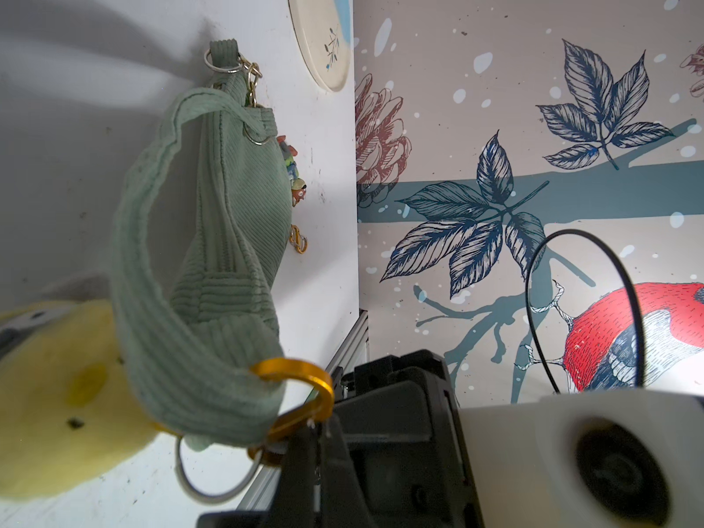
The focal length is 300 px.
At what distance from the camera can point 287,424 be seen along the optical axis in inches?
3.67

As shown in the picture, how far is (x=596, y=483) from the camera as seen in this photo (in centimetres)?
8.4

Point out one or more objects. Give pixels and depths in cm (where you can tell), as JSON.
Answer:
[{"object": "bag", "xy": [239, 183]}, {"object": "small figurine charm", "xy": [296, 181]}, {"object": "yellow plush toy", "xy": [38, 393]}, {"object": "orange carabiner", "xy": [304, 374]}, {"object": "silver key ring", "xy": [212, 480]}, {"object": "gold clip", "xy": [298, 240], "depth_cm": 40.0}]

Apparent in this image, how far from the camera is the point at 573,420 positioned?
0.289 ft

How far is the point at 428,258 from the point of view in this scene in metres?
0.714

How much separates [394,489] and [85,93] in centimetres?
24.3

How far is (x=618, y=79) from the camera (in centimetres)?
54.3

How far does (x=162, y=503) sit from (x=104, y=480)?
6.2cm

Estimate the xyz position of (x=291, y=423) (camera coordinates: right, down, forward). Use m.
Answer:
(-0.020, 0.047, 0.093)

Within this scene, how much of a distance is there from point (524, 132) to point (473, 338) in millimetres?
418

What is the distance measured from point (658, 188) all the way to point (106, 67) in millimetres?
776

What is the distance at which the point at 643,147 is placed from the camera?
0.557 m

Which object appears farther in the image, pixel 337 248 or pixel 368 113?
pixel 368 113

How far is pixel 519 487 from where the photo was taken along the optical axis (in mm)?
115

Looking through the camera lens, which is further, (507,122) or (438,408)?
(507,122)

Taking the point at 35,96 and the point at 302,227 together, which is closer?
the point at 35,96

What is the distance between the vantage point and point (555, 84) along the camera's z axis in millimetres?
568

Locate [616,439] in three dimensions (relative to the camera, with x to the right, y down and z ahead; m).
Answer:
(0.064, 0.040, 0.082)
